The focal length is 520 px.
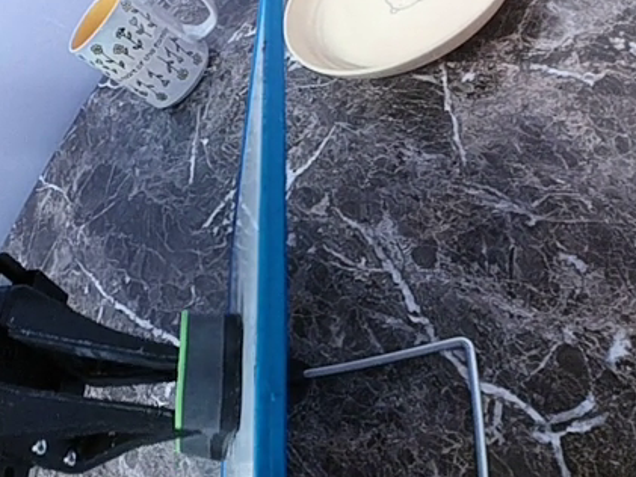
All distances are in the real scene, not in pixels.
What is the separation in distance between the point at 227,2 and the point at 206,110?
0.539ft

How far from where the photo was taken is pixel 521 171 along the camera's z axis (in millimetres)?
262

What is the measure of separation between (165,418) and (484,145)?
0.720 ft

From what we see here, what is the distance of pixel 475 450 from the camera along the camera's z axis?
220 mm

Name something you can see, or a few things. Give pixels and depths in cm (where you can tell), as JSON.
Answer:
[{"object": "board", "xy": [271, 245], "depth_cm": 10.5}, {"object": "eraser", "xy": [206, 385], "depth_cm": 15.5}, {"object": "wire stand", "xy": [478, 426]}]

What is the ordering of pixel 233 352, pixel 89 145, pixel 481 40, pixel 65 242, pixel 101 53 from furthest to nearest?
pixel 89 145, pixel 65 242, pixel 101 53, pixel 481 40, pixel 233 352

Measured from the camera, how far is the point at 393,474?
237 mm

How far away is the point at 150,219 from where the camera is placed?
17.69 inches

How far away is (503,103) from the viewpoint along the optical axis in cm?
28.3

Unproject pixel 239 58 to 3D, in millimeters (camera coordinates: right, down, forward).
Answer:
(-72, -172, 468)

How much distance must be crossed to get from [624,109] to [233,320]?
0.225m

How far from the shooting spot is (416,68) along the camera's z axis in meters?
0.315

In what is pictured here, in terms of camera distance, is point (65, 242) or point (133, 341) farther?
point (65, 242)

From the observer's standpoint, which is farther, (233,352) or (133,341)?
(133,341)

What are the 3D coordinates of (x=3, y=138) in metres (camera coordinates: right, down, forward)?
(-0.461, -0.152, 0.656)

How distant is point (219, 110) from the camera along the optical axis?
0.449 metres

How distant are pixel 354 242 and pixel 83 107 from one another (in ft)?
1.786

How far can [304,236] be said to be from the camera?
1.093 feet
